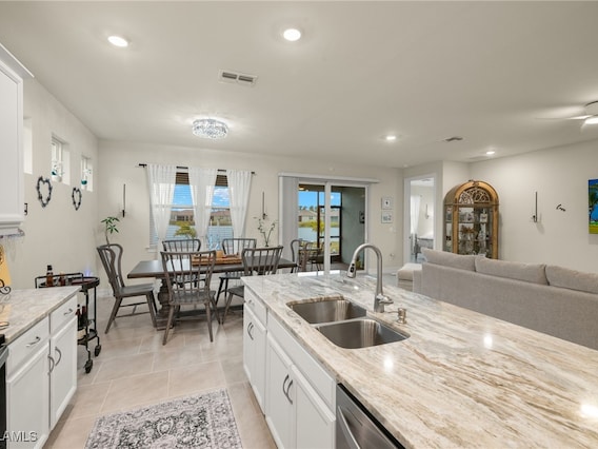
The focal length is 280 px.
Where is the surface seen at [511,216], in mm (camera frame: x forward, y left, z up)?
(5733, -4329, 160)

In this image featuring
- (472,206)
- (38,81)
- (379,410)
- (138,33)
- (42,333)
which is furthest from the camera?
(472,206)

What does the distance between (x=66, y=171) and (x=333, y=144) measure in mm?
3876

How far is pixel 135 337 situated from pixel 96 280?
93 centimetres

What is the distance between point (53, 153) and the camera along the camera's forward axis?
3.33m

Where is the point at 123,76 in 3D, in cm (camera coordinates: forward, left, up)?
(263, 163, 137)

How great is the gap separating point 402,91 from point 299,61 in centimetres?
119

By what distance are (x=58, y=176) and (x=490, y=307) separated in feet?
16.3

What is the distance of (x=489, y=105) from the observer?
3.21 metres

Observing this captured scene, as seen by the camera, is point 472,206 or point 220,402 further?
point 472,206

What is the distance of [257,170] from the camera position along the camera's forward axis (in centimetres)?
575

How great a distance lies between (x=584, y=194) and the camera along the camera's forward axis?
466 centimetres

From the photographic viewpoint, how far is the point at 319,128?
4076 mm

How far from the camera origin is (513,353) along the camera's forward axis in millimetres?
1077

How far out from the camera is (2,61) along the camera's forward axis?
1.68 metres

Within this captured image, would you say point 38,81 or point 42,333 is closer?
point 42,333

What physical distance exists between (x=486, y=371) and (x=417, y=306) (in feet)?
2.35

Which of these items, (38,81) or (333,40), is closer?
(333,40)

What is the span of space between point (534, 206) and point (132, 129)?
7.12m

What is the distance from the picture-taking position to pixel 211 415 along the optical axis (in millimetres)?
1977

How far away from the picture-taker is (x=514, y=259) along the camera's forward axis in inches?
224

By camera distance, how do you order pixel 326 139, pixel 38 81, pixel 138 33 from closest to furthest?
pixel 138 33
pixel 38 81
pixel 326 139

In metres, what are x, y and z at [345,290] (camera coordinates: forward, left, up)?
(2.03, -0.34, -0.47)
